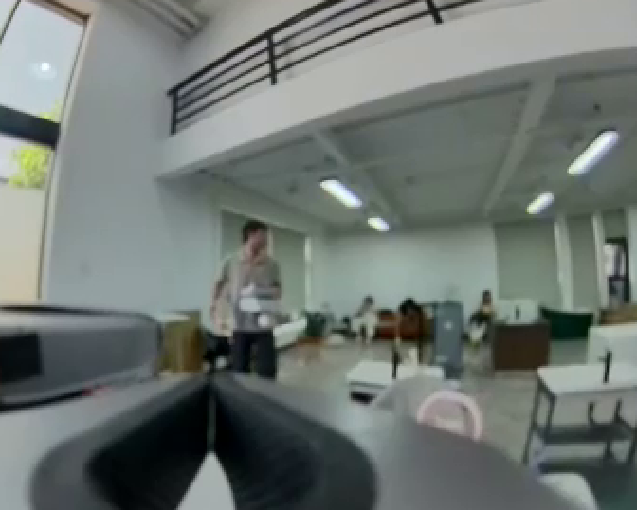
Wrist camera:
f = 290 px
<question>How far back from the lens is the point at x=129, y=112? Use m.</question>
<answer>2.692 metres</answer>
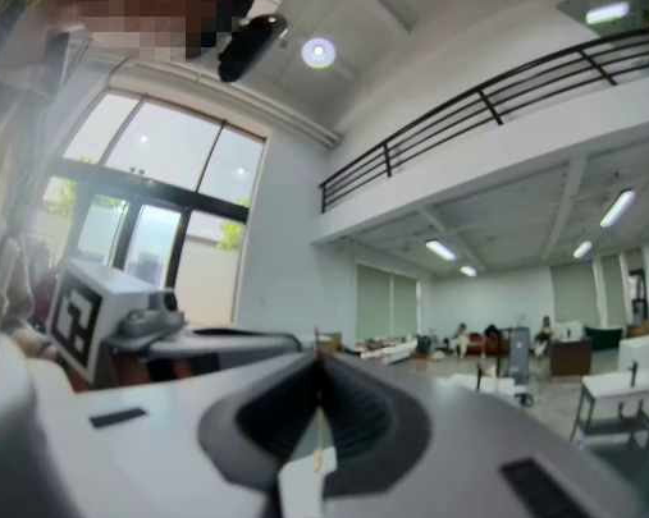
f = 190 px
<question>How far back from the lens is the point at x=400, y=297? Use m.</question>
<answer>5.516 metres</answer>
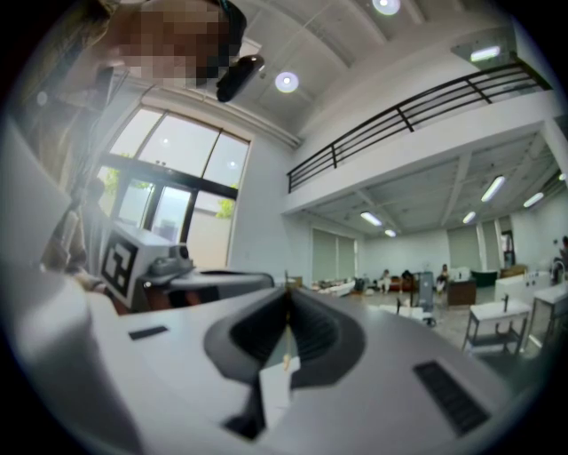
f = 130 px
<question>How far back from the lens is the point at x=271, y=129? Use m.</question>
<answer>3.669 metres</answer>
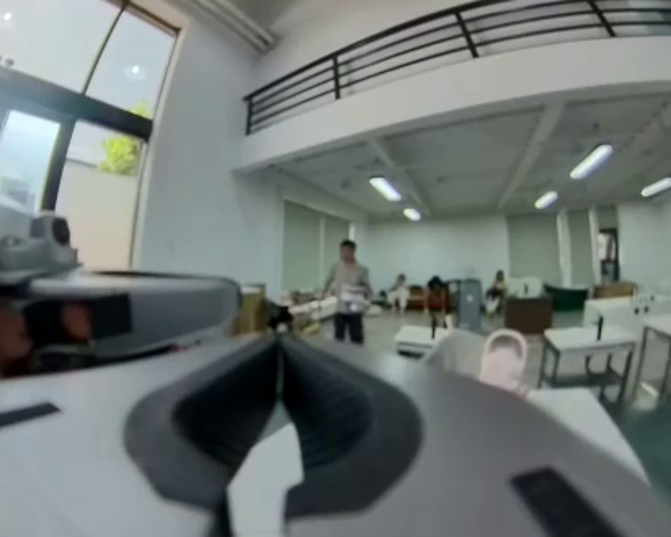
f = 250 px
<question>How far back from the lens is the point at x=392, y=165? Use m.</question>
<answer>3.266 metres</answer>
